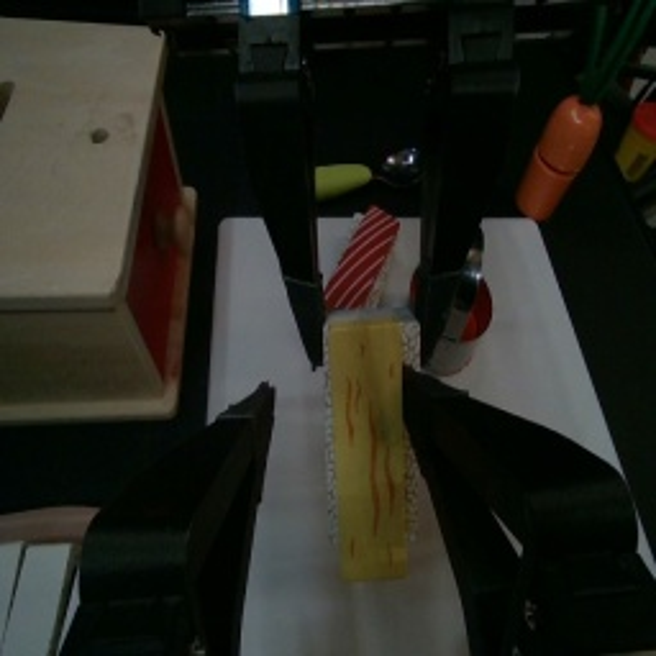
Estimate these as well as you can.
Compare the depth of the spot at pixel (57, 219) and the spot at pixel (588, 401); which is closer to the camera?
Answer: The spot at pixel (57, 219).
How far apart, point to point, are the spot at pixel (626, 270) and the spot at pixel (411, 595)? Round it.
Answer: 29 centimeters.
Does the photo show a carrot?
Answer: Yep.
